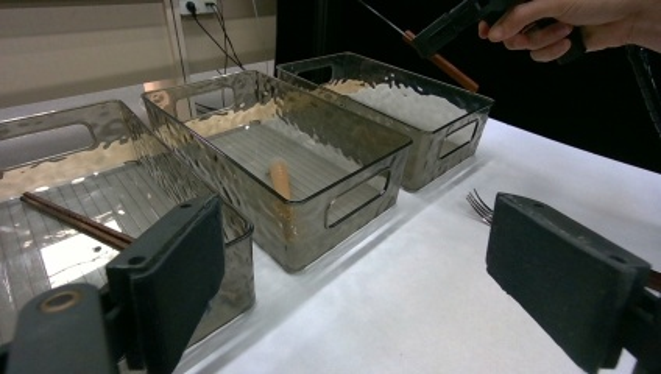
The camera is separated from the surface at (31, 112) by 51.0 centimeters.
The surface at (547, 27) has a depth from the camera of 30.5 centimeters.
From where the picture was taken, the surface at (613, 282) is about 6.2 centimeters away.
